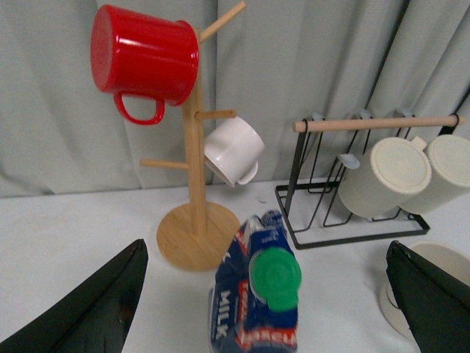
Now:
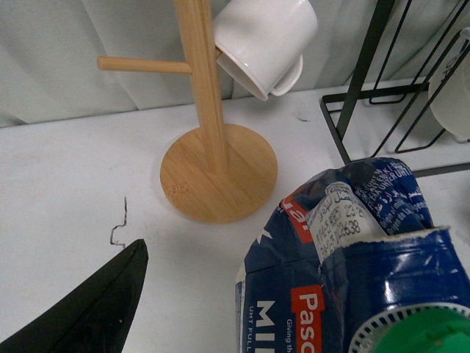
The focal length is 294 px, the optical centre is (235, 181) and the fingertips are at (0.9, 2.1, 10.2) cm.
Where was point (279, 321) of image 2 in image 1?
[232, 300]
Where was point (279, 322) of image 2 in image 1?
[232, 300]
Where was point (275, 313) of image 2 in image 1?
[230, 297]
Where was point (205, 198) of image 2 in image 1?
[189, 253]
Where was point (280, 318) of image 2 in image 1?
[233, 298]
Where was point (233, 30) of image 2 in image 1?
[215, 147]
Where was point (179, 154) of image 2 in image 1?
[171, 221]
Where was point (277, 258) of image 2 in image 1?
[233, 269]
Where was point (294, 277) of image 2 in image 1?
[240, 275]
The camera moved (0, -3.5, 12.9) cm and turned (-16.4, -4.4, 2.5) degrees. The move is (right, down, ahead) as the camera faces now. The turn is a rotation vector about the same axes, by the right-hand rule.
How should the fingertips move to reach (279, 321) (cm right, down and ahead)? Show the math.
Match in image 1: (232, 300)
Lens distortion: small
Without the rotation = (232, 300) rotated by (16.4, 4.4, -2.5) degrees = (257, 210)
Parallax in y = 210 − 321 = -111 px
Pixels from centre = 210 − 181 = 29 px
Depth = (focal length × move down − pixels from centre × move ahead) ÷ parallax = (294 × (-3.5) − 29 × 12.9) ÷ (-111) = (-1029 − 374.1) ÷ (-111) = -1403.1 ÷ (-111) = 12.6 cm
Right of the camera = (x − centre x) × depth ÷ focal length = (279 − 235) × 12.6 ÷ 294 = 1.9 cm
Down from the camera = (y − centre y) × depth ÷ focal length = (321 − 181) × 12.6 ÷ 294 = 6.0 cm
From the fingertips = (right, down, depth) − fingertips = (1.9, 6.0, 12.6) − (0.9, 2.1, 10.2) = (1.0, 3.9, 2.4) cm
Between the fingers? no
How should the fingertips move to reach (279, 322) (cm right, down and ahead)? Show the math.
Match in image 1: (232, 300)
Lens distortion: small
Without the rotation = (232, 300) rotated by (16.4, 4.4, -2.5) degrees = (257, 210)
Parallax in y = 210 − 322 = -112 px
Pixels from centre = 210 − 181 = 29 px
Depth = (focal length × move down − pixels from centre × move ahead) ÷ parallax = (294 × (-3.5) − 29 × 12.9) ÷ (-112) = (-1029 − 374.1) ÷ (-112) = -1403.1 ÷ (-112) = 12.5 cm
Right of the camera = (x − centre x) × depth ÷ focal length = (279 − 235) × 12.5 ÷ 294 = 1.9 cm
Down from the camera = (y − centre y) × depth ÷ focal length = (322 − 181) × 12.5 ÷ 294 = 6.0 cm
From the fingertips = (right, down, depth) − fingertips = (1.9, 6.0, 12.5) − (0.9, 2.1, 10.2) = (1.0, 3.9, 2.3) cm
Between the fingers? no
